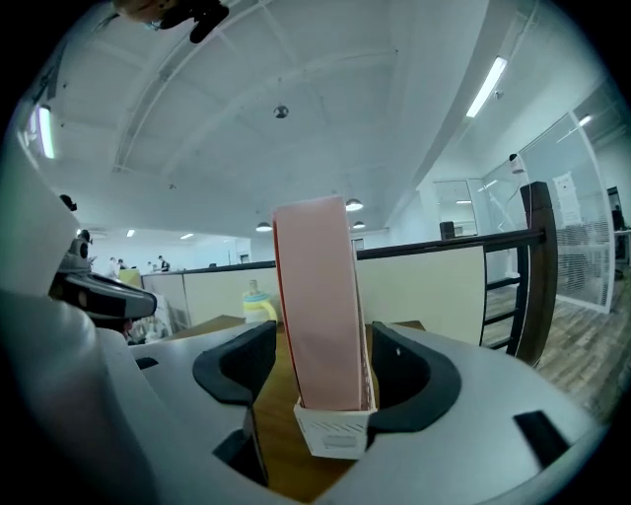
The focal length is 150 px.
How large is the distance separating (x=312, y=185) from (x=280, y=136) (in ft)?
6.102

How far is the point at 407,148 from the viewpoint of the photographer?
6.470ft

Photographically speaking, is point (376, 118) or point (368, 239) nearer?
point (376, 118)

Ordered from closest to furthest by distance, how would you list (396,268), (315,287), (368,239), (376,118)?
(315,287), (396,268), (376,118), (368,239)

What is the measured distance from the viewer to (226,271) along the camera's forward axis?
740 millimetres

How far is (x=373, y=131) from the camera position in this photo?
2419 millimetres

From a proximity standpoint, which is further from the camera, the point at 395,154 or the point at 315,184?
the point at 315,184

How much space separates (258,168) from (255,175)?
29.0cm

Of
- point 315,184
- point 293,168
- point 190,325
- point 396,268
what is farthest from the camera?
point 315,184

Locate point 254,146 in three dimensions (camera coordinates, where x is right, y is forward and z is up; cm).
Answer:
(-139.8, 257.3, 217.8)

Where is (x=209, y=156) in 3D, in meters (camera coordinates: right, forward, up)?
(-2.489, 2.495, 2.094)

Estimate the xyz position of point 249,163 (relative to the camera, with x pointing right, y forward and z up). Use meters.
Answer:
(-1.695, 3.007, 2.065)

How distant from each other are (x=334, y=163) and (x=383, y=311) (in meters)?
3.691

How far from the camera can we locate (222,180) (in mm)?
3418

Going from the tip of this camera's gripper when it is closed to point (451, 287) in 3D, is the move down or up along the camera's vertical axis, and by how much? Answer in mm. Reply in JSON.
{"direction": "down", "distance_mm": 82}

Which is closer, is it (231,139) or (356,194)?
(231,139)

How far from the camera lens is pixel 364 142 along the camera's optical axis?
270.3cm

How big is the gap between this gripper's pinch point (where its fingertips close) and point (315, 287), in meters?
0.026

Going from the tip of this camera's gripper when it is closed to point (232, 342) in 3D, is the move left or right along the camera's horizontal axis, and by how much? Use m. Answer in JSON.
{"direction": "left", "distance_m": 0.034}

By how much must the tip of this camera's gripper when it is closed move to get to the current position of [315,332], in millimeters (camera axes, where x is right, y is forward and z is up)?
(1, 10, -17)

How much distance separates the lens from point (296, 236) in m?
0.111

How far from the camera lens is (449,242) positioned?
47.4 centimetres

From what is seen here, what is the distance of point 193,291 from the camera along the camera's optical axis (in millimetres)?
847

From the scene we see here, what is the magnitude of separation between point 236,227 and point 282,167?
3.085 meters

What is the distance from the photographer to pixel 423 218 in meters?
2.581

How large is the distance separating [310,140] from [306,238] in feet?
11.083

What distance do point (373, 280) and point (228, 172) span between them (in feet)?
13.816
